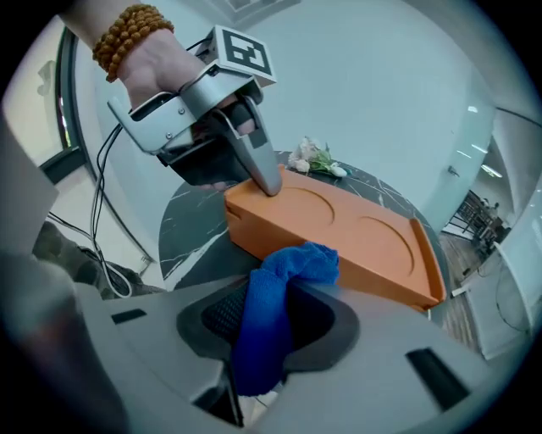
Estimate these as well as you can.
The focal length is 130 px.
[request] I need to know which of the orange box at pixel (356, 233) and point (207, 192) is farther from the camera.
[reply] point (207, 192)
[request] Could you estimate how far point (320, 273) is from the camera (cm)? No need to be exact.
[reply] about 10 centimeters
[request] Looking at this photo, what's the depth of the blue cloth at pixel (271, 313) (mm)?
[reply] about 79 millimeters
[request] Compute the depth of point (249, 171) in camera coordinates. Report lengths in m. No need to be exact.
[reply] about 0.13 meters
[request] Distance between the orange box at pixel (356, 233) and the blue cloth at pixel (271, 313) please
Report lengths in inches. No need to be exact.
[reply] about 4 inches
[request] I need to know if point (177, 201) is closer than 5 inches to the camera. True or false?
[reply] false
